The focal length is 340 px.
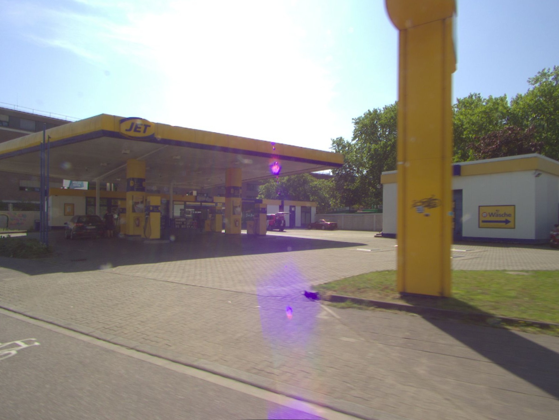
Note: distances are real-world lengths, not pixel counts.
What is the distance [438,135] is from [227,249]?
1139cm

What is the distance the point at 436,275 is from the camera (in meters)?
5.67

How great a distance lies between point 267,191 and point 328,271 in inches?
1628

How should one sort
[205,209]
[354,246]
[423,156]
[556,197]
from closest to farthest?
[423,156], [354,246], [556,197], [205,209]

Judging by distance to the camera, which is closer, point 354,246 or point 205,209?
point 354,246

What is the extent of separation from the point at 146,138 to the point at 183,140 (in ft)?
6.19

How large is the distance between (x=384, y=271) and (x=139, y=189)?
16.6 metres

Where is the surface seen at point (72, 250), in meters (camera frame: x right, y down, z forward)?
(-8.92, 1.67, 14.75)

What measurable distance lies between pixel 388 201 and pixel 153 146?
15965mm

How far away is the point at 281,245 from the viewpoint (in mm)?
17667

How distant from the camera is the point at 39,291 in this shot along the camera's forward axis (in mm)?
7262

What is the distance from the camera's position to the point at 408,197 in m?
5.97

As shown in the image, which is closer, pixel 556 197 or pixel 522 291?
pixel 522 291

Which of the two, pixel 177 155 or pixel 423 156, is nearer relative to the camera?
pixel 423 156

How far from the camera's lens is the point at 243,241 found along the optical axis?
19.4 m

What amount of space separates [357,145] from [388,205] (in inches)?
1312

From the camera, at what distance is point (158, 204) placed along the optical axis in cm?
1809

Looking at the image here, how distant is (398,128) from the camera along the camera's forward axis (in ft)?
19.4

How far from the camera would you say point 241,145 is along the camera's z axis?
1817cm

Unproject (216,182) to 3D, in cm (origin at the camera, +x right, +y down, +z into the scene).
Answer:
(-644, -265, 3495)

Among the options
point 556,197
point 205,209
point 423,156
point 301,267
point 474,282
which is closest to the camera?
point 423,156

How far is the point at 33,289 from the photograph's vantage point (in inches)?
291

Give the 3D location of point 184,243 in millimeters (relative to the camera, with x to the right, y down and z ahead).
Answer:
(-4953, 1673, 17803)
